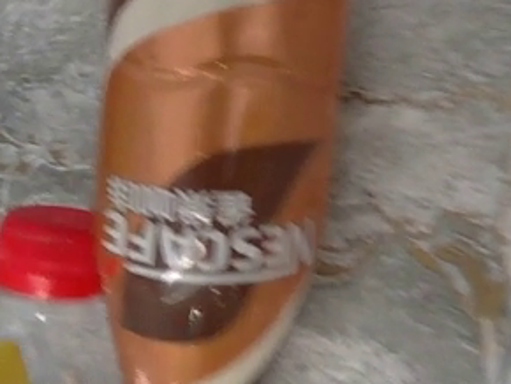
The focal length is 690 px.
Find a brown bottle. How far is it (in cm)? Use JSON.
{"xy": [222, 34], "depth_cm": 14.6}
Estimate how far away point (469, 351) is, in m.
0.180
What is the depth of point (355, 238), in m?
0.194
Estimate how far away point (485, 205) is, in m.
0.182
